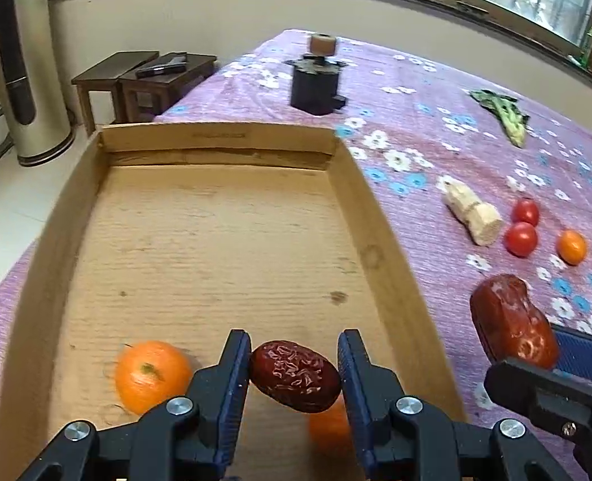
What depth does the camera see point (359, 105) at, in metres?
~0.419 m.
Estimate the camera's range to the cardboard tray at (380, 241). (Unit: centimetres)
~22.1 cm.
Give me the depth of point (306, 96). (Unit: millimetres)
~372 mm.
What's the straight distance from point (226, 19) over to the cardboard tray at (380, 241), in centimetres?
~139.8 cm.
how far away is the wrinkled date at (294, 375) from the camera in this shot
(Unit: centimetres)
~10.5 cm.
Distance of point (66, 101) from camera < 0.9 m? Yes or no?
No.
